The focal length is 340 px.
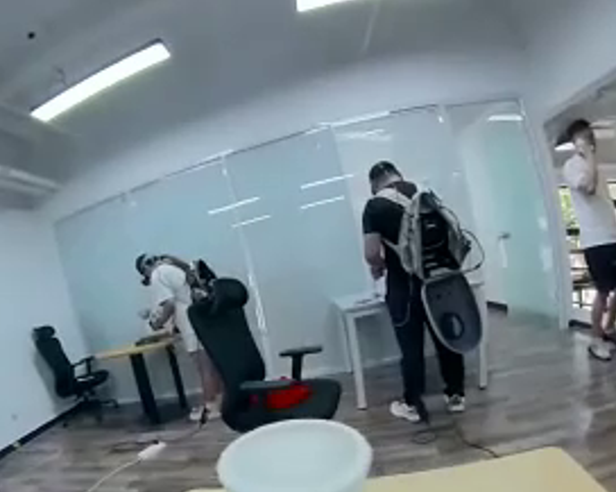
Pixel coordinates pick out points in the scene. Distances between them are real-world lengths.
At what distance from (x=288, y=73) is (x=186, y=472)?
4023 millimetres

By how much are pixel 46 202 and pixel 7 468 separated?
335.4cm

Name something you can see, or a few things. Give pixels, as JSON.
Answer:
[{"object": "vase", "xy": [295, 459]}]

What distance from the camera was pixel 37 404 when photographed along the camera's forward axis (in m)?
2.731

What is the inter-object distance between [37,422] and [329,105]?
481.1cm

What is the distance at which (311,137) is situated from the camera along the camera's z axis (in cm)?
385.7

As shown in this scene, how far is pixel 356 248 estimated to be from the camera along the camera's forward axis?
12.296 ft

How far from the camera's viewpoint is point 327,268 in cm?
371.8

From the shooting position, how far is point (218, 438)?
2308mm

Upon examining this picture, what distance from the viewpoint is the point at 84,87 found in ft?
8.095

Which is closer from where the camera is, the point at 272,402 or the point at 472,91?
the point at 272,402

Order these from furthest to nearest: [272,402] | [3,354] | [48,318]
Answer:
[48,318], [3,354], [272,402]

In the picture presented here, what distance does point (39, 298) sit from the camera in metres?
3.282

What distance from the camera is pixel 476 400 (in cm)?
239.7

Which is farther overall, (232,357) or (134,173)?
(134,173)

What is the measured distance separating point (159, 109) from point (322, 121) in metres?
1.846

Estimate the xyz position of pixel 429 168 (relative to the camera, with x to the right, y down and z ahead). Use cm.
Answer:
(127.8, -82.3, 386.6)

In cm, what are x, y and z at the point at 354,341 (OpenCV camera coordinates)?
(36.6, 69.1, 259.3)
